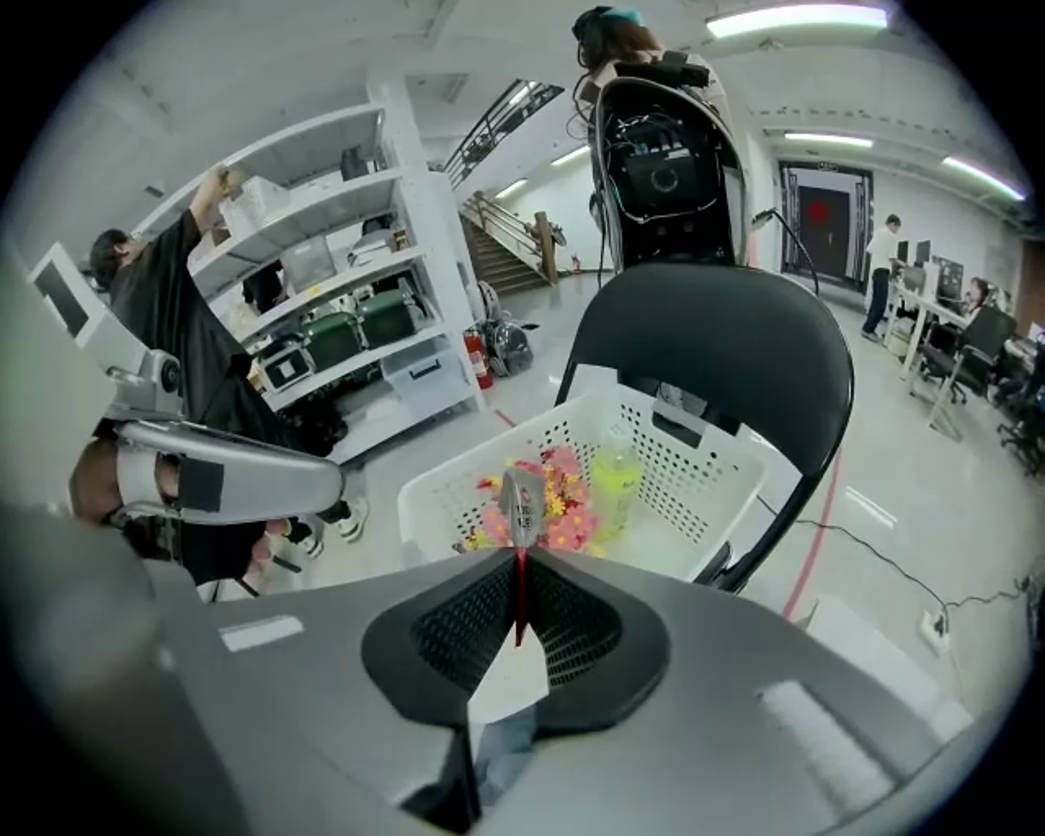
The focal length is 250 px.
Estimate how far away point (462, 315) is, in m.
1.61
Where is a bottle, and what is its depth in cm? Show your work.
Location: (614, 466)
Endpoints: (591, 484), (639, 484)
Span in the image = 639 - 591 = 48 px
Physical span ≈ 5.9 cm
Distance from the camera = focal length * physical span / span in the image = 250 * 5.9 / 48 = 30.7 cm
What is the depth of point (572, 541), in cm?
24.2
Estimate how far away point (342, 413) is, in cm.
155.3
